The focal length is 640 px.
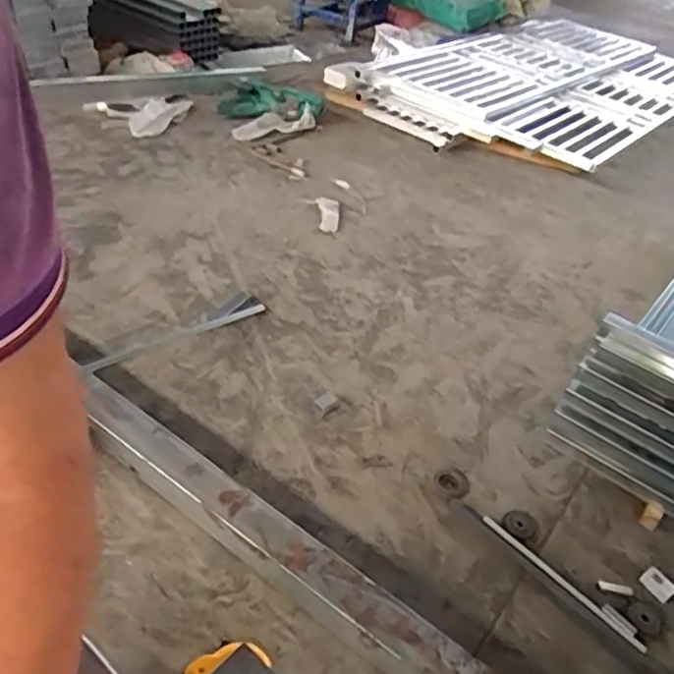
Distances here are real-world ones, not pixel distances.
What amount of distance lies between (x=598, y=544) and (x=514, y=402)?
0.500 metres

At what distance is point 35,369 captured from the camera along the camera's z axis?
0.982 ft

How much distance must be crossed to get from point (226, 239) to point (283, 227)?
248mm

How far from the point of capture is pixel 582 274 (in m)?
2.546

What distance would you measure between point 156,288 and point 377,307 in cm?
76.7

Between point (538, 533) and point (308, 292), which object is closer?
point (538, 533)

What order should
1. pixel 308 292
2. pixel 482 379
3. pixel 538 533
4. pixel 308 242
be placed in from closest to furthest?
pixel 538 533, pixel 482 379, pixel 308 292, pixel 308 242

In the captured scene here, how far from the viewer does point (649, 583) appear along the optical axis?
1.519 meters

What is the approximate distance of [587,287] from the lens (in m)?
2.494

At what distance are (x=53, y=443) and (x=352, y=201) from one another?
250.9 cm

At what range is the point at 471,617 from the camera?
1.428 m

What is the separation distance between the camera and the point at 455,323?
87.40 inches

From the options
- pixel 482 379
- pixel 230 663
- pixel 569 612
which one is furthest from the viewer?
pixel 482 379

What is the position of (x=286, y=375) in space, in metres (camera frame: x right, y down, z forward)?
(-0.153, 0.117, 1.941)

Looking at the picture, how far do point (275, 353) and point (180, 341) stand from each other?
0.982 ft

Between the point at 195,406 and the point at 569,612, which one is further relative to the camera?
the point at 195,406

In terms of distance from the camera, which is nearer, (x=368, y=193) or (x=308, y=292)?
(x=308, y=292)

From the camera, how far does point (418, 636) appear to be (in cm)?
127.4

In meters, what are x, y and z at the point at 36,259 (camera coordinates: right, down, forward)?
(-0.128, -0.033, 0.274)

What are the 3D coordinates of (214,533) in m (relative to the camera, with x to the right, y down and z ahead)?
(-0.282, 0.451, 1.478)

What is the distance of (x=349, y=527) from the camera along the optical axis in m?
1.557

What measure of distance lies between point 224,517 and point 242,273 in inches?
41.91

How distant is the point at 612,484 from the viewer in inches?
67.05
